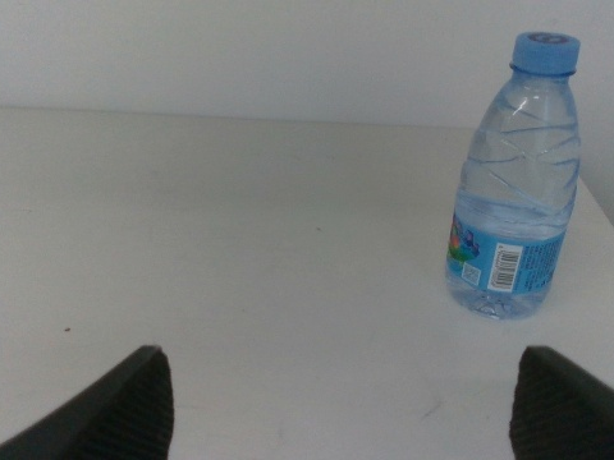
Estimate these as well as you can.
### How much more must the gripper move forward for its fingers to be level with the blue cap? A rough figure will do.
~20 centimetres.

### Is the bottle still farther away than 36 centimetres along the line the tool tip is pointing? Answer yes or no.
No.

### Vertically, in the tool's frame, how far is it from the tool tip's line to the blue cap? A rough figure will do.
5 centimetres up.

